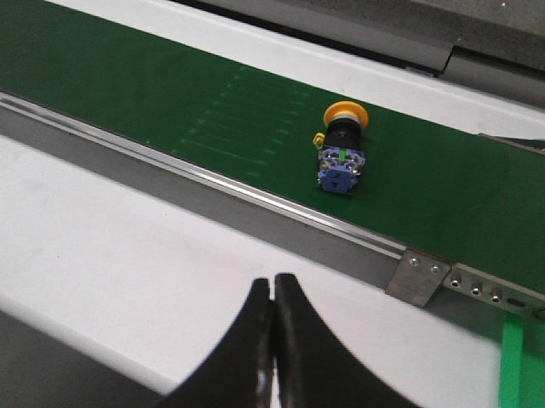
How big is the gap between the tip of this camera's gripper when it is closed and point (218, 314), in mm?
237

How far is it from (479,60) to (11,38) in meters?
0.50

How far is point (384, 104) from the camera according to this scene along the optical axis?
0.48 meters

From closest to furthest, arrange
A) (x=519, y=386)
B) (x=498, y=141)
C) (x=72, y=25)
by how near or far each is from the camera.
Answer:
(x=519, y=386), (x=498, y=141), (x=72, y=25)

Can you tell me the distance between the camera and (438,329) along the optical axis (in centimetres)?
33.6

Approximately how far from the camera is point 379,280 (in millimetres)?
351

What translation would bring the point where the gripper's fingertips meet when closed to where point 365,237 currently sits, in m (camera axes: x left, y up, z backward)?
(-0.067, 0.000, -0.195)

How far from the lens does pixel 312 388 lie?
0.06m

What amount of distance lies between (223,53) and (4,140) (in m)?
0.27

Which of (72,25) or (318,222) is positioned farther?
(72,25)

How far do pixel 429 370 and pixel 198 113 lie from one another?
0.923 feet

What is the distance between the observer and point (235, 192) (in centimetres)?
33.7

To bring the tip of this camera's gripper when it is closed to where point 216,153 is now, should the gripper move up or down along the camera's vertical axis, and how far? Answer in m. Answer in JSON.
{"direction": "up", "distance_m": 0.067}

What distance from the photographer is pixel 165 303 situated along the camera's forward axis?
345mm

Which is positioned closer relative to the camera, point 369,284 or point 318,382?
point 318,382

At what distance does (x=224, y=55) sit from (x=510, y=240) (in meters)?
0.39

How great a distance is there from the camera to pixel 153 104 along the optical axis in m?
0.38

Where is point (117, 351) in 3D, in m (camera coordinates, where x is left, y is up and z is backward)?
(0.120, -0.119, -0.320)

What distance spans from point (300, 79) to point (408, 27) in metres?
0.13

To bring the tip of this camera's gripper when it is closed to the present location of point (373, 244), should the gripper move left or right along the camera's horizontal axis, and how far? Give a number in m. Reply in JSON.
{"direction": "right", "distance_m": 0.073}

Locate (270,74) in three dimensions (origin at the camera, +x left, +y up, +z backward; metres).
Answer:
(0.005, 0.118, -0.405)

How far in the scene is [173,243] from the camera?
0.38m

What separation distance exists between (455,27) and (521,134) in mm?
138

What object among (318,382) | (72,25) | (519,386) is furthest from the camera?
(72,25)

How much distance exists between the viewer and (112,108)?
1.229 feet

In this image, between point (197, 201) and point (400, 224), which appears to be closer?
point (400, 224)

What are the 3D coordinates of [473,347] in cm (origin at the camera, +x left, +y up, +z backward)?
(-15.4, -11.8, -32.6)
